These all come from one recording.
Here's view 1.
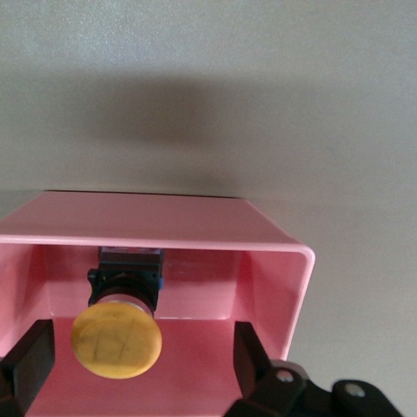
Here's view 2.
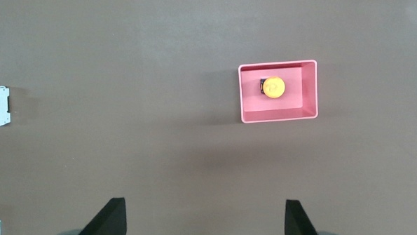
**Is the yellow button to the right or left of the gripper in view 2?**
right

